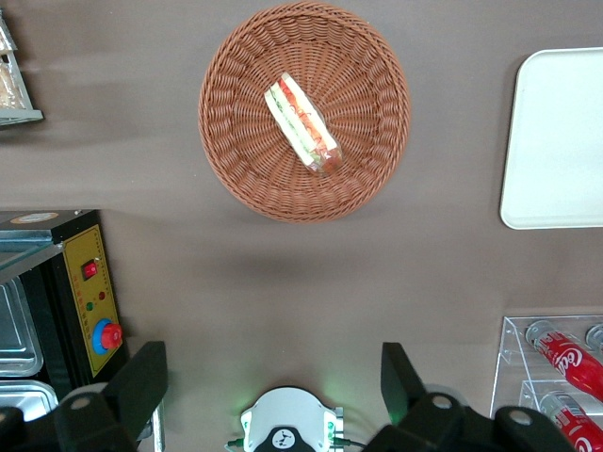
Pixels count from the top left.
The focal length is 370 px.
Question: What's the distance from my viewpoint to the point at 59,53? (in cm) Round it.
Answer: 54

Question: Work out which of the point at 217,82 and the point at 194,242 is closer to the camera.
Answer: point at 217,82

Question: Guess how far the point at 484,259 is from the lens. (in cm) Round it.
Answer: 62

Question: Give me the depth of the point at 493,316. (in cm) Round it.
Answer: 65

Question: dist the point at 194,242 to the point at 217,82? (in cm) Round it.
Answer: 26

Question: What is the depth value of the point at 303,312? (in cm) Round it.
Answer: 66

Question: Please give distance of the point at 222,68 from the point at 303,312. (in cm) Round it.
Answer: 42

